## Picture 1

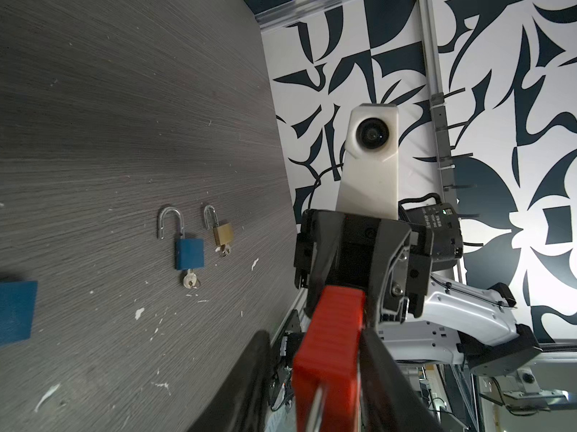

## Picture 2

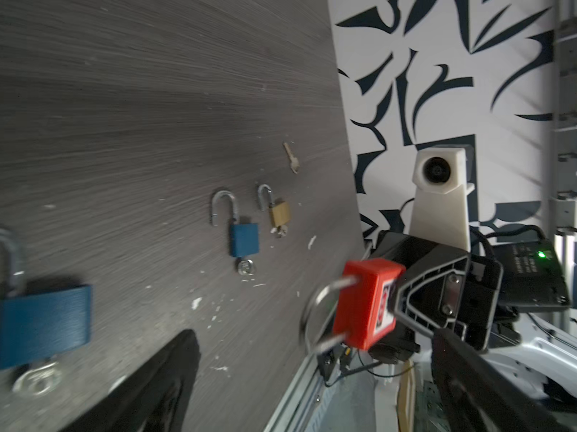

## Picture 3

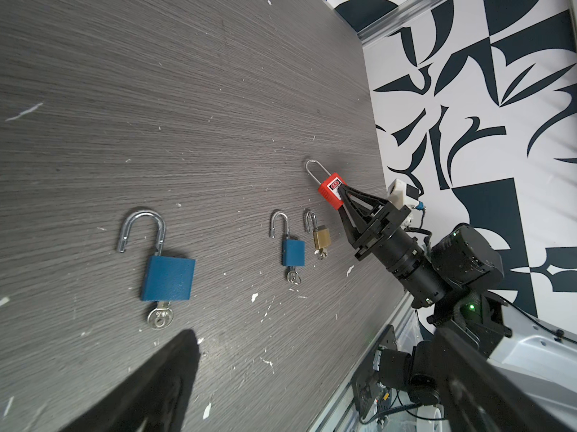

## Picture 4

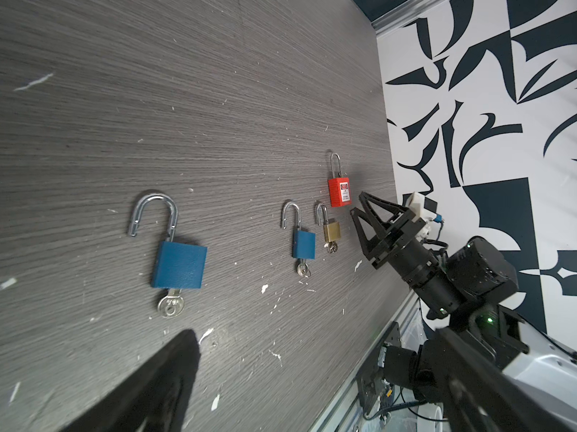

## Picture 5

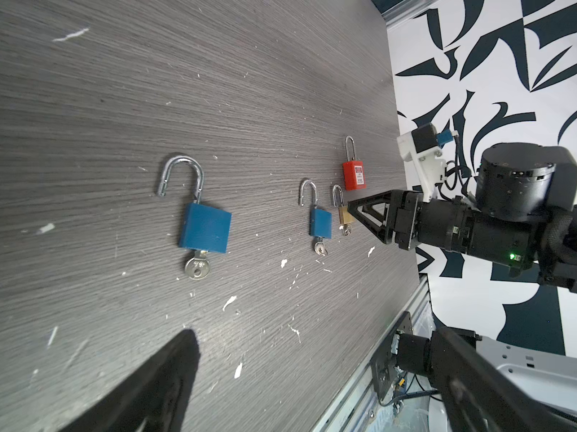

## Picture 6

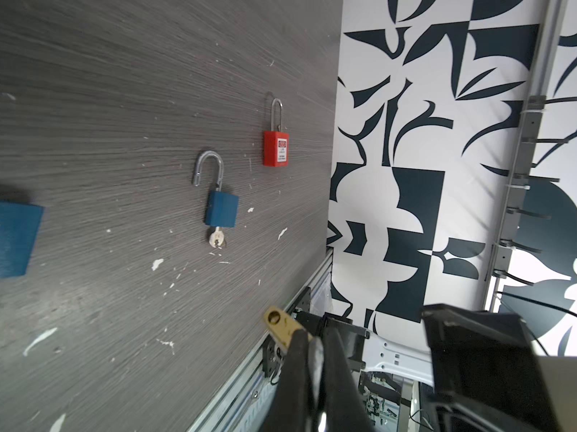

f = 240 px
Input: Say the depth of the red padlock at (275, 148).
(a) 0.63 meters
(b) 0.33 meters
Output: (b) 0.33 meters
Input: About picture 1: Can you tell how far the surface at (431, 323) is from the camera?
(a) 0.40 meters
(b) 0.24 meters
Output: (a) 0.40 meters
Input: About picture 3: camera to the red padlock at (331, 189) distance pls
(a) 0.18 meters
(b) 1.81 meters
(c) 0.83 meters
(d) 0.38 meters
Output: (d) 0.38 meters
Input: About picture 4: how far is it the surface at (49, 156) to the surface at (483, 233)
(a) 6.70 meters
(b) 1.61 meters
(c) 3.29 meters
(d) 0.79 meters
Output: (d) 0.79 meters
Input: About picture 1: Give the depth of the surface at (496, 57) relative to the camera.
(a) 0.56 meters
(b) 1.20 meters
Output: (a) 0.56 meters
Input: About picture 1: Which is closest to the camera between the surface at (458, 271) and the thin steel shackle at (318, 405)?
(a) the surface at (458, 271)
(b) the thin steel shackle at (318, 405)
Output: (b) the thin steel shackle at (318, 405)
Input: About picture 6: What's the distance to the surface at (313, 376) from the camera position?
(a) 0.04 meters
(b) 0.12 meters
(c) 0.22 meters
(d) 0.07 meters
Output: (d) 0.07 meters
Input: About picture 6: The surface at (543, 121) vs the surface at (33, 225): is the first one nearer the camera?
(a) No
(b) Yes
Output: (a) No
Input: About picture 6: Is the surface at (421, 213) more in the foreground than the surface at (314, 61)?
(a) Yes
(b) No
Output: (b) No
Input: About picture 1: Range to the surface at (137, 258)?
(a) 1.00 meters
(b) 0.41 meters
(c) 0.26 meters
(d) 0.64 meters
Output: (c) 0.26 meters
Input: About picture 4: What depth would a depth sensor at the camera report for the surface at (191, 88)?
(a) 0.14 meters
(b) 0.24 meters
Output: (b) 0.24 meters
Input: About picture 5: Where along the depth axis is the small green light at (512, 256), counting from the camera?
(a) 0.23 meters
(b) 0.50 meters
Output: (a) 0.23 meters
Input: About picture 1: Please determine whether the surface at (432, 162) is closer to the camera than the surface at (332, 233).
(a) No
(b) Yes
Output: (a) No
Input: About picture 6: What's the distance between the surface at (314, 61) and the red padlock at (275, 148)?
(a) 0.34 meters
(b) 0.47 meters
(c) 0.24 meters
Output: (c) 0.24 meters
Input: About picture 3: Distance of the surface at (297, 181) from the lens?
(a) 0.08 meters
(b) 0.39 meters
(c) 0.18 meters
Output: (b) 0.39 meters
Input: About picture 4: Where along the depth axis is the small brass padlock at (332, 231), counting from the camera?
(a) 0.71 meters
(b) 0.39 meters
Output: (b) 0.39 meters
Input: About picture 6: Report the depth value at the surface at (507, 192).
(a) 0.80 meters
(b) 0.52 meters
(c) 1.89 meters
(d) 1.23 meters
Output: (b) 0.52 meters
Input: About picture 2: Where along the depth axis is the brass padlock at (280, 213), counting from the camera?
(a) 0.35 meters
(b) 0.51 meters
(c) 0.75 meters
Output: (a) 0.35 meters
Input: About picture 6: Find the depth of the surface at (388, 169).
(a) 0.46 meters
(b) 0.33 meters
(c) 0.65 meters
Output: (c) 0.65 meters
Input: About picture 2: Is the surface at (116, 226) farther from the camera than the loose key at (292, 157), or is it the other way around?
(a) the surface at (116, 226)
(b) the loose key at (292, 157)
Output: (b) the loose key at (292, 157)
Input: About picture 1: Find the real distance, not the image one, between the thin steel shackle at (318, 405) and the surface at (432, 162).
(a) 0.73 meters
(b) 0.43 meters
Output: (a) 0.73 meters
